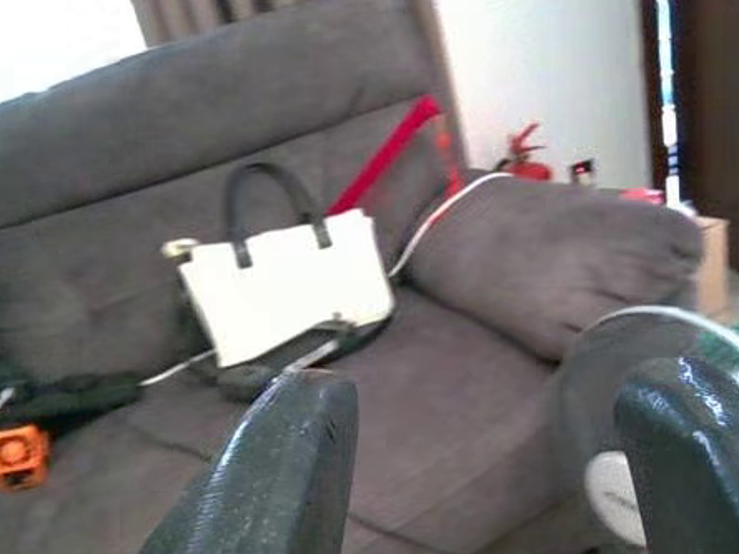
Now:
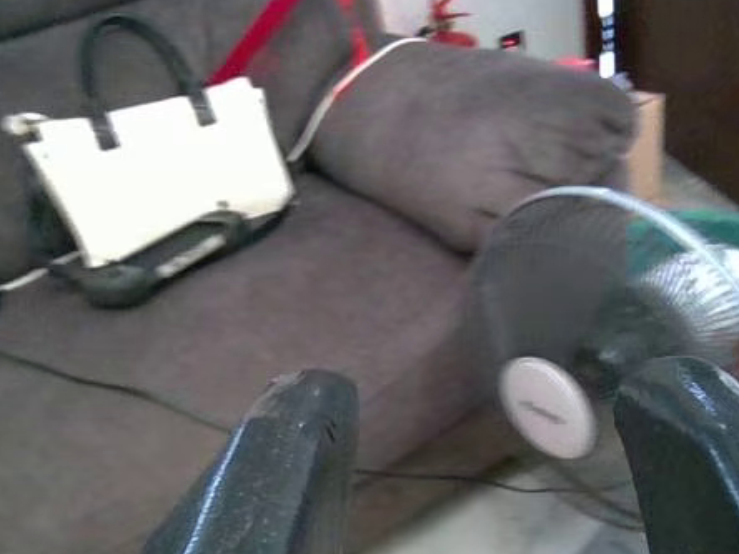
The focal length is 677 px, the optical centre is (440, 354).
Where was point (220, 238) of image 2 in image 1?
[334, 343]
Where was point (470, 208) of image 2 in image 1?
[554, 322]
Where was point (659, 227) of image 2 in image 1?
[726, 340]
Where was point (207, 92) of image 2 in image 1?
[326, 221]
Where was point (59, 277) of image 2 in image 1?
[195, 373]
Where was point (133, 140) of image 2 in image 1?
[263, 260]
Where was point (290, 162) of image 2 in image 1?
[391, 277]
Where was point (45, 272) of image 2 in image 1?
[182, 368]
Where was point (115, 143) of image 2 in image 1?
[249, 263]
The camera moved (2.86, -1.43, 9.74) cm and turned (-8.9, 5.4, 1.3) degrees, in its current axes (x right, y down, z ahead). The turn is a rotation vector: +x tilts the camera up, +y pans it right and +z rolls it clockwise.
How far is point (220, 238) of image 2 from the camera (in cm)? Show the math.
Match in image 1: (334, 343)
Lens distortion: small
With the camera's turn undone = (334, 343) rotated by (8.9, -5.4, -1.3) degrees = (264, 239)
Parallax in x = 264 - 220 = 44 px
Pixels from centre = 264 - 440 = -176 px
Depth = (focal length * move right - pixels from centre * move ahead) / parallax = (677 * 2.86 - (-176) * 9.74) / 44 = (1936.22 - (-1714.24)) / 44 = 3650.46 / 44 = 83.0 cm
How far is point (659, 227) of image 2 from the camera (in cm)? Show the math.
Match in image 1: (726, 340)
Lens distortion: small
With the camera's turn undone = (726, 340) rotated by (8.9, -5.4, -1.3) degrees = (656, 230)
Parallax in x = 656 - 659 = -3 px, too small to triangulate
Estimated depth ~ 51.9 cm
